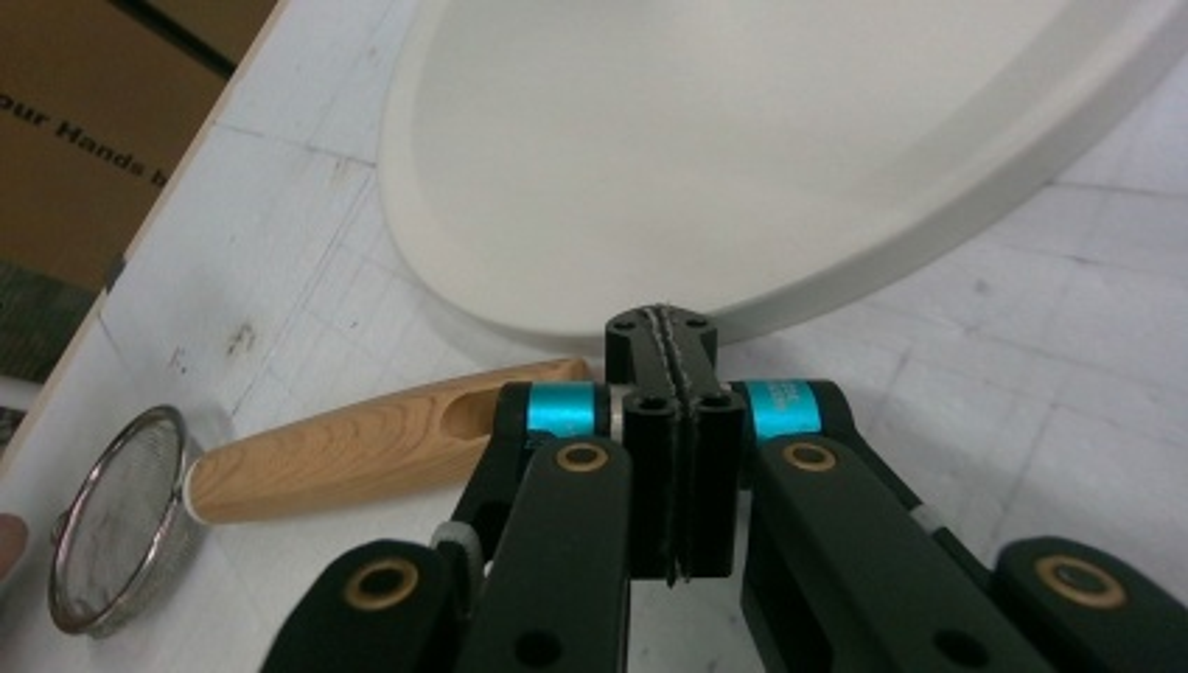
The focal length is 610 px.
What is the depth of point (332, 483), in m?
0.139
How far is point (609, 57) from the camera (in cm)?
14.4
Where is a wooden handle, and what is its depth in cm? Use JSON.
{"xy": [399, 444], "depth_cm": 12.9}
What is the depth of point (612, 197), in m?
0.126
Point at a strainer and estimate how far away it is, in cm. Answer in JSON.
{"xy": [124, 534], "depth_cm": 21.5}
